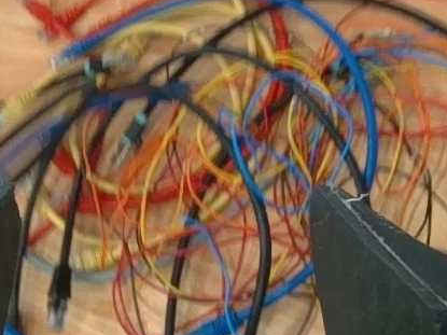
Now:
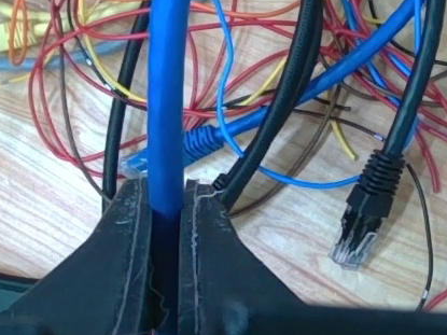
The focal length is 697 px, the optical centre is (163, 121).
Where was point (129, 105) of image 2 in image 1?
[179, 299]
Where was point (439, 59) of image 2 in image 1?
hidden
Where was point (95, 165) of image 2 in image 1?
out of view
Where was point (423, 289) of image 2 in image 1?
out of view
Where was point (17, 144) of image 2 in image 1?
out of view
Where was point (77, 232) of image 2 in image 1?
out of view
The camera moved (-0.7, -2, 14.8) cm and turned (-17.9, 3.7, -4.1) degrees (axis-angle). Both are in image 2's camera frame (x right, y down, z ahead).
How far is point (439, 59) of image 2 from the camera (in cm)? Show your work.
Match in image 1: hidden, so can't triangulate
Depth ≈ 25.1 cm
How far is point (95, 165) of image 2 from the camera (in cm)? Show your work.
Match in image 1: out of view, so can't triangulate
Depth ≈ 30.2 cm
